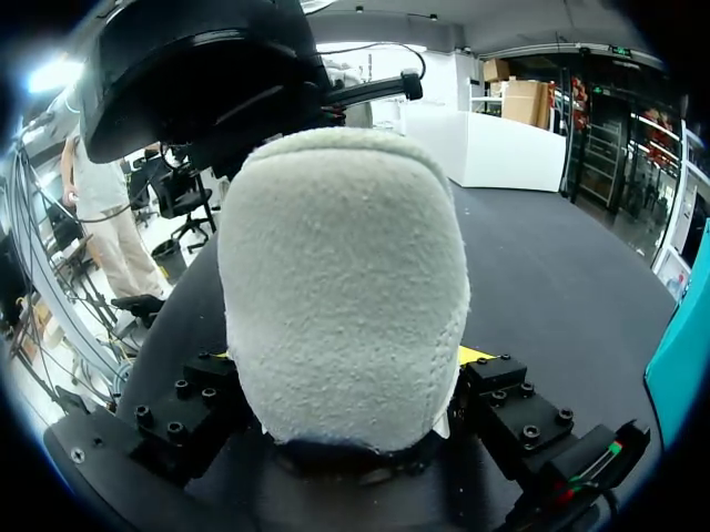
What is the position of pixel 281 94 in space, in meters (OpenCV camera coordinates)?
(-0.030, -0.067, 0.074)

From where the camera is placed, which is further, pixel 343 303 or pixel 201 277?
pixel 201 277

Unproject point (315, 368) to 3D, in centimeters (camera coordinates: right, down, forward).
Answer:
(-0.9, 2.4, 4.9)

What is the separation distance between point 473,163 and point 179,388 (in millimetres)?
460

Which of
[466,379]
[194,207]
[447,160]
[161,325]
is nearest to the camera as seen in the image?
[466,379]

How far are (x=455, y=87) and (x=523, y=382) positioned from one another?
207.03 inches

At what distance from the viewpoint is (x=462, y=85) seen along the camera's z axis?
340.8cm

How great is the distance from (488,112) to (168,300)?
5292mm

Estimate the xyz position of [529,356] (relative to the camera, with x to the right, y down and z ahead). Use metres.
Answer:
(0.112, 0.061, 0.112)

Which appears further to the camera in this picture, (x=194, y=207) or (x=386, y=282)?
(x=194, y=207)

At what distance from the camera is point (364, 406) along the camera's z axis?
0.161 ft

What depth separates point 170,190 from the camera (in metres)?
1.49

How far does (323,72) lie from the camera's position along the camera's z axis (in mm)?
74

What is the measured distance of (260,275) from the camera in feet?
0.17

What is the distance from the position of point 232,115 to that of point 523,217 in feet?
1.19

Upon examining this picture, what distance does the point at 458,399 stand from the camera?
75mm

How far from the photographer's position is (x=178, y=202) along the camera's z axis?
5.451 feet

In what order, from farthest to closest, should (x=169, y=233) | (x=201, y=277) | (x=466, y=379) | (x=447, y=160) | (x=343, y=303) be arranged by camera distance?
(x=169, y=233), (x=447, y=160), (x=201, y=277), (x=466, y=379), (x=343, y=303)

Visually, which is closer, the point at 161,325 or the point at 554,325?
the point at 554,325

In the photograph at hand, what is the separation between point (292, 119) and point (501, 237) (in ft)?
0.82

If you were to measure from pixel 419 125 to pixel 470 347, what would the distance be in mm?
558

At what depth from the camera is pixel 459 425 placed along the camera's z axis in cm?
6.9

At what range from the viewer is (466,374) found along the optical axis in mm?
74
